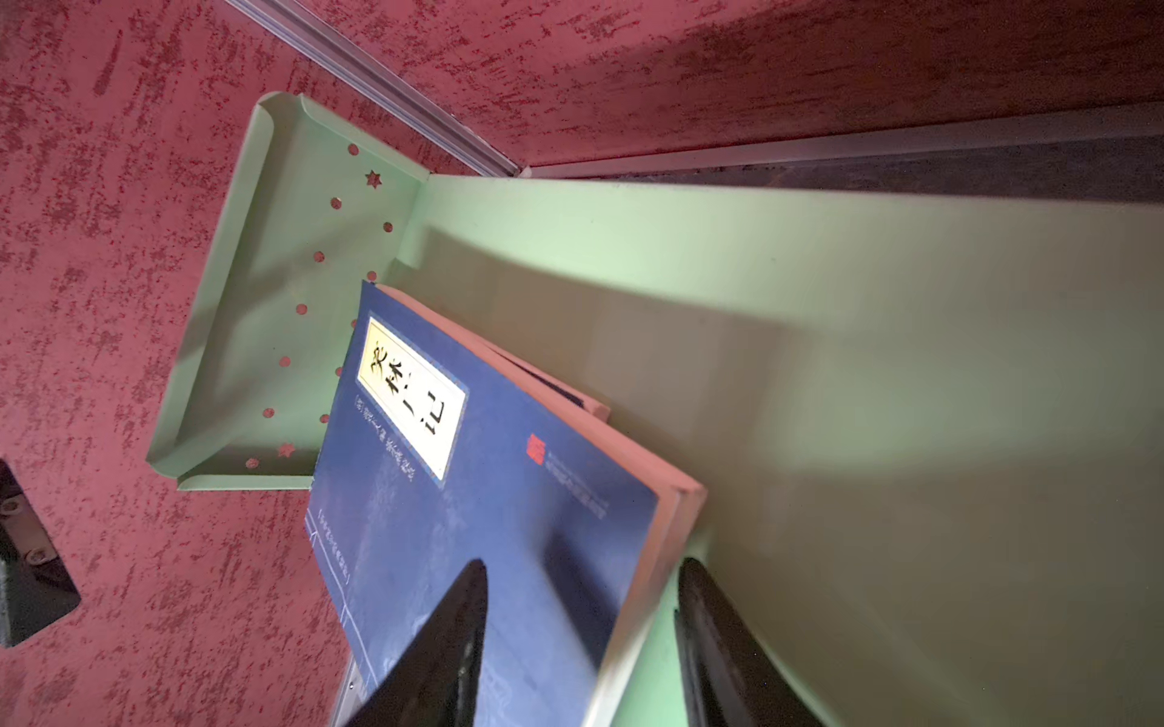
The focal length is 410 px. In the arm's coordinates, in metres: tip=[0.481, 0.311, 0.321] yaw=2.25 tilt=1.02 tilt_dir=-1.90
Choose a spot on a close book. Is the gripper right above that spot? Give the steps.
Close book: pixel (474, 463)
Where the gripper would land: (577, 588)
Error right in the image ≈ -0.040 m
Error up in the image ≈ 0.028 m
Image right, in the arm's axes = (cos(yaw), sin(yaw)) = (cos(2.25), sin(2.25)) = (-0.628, 0.778)
Image up, in the arm's axes = (-sin(yaw), cos(yaw)) = (-0.778, -0.628)
Move = error right × image right + error up × image up = -0.040 × (-0.628, 0.778) + 0.028 × (-0.778, -0.628) = (0.003, -0.049) m
Target = tip + move = (0.481, 0.311) + (0.003, -0.049) = (0.484, 0.262) m
Distance to move = √(0.003² + (-0.049)²) = 0.049 m
Lined up (within 0.02 m)? 0.049 ≥ 0.02, so no
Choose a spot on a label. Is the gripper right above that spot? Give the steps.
Label: pixel (414, 392)
Where the gripper would land: (577, 588)
Error right in the image ≈ -0.081 m
Error up in the image ≈ 0.056 m
Image right, in the arm's axes = (cos(yaw), sin(yaw)) = (cos(2.25), sin(2.25)) = (-0.628, 0.778)
Image up, in the arm's axes = (-sin(yaw), cos(yaw)) = (-0.778, -0.628)
Move = error right × image right + error up × image up = -0.081 × (-0.628, 0.778) + 0.056 × (-0.778, -0.628) = (0.007, -0.098) m
Target = tip + move = (0.481, 0.311) + (0.007, -0.098) = (0.488, 0.213) m
Distance to move = √(0.007² + (-0.098)²) = 0.098 m
Lined up (within 0.02 m)? 0.098 ≥ 0.02, so no
